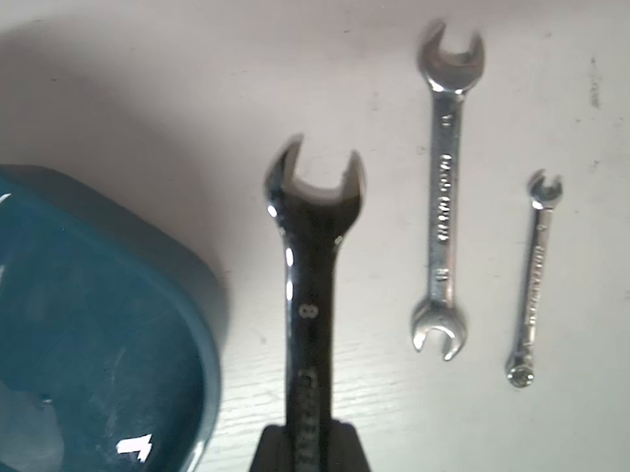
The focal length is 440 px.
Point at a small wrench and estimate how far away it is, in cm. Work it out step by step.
Location: (451, 72)
Edge pixels: (444, 359), (451, 54)
Span in pixels = sqrt((451 - 444)**2 + (359 - 54)**2) = 305 px
Actual span ~ 14.2 cm
Distance from the camera = focal length * actual span / span in pixels = 440 * 14.2 / 305 = 20.5 cm
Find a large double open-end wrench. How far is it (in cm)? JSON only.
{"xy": [312, 214], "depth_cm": 8.5}
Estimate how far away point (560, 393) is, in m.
0.22
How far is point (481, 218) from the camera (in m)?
0.21
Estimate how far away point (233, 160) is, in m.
0.22
